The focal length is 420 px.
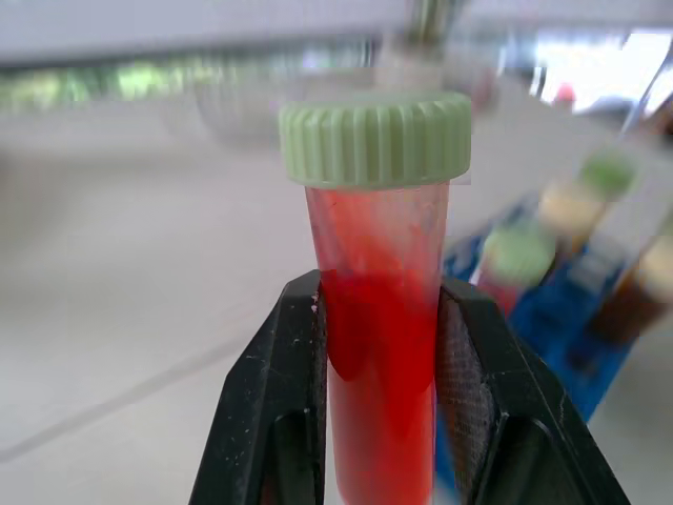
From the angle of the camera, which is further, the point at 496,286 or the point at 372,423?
the point at 496,286

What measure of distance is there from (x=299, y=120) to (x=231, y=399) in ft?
0.151

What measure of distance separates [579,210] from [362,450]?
20.9cm

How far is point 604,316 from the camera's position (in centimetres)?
25.7

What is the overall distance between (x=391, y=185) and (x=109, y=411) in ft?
0.774

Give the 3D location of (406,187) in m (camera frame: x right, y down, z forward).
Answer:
(0.012, -0.011, 0.071)

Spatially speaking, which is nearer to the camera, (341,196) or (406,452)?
(341,196)

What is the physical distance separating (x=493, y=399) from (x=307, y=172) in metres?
0.047

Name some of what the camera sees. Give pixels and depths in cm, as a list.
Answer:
- tube [381, 347]: 8.5 cm

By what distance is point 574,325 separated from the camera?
267 millimetres

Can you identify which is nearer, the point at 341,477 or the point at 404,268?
the point at 404,268

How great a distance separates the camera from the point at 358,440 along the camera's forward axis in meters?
0.096

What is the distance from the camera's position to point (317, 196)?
77 millimetres

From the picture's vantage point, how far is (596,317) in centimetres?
26.4

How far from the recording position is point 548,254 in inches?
8.02

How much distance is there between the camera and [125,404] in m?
0.237

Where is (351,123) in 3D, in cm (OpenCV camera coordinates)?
(0.2, -2.1, 6.6)

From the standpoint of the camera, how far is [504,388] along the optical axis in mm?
62
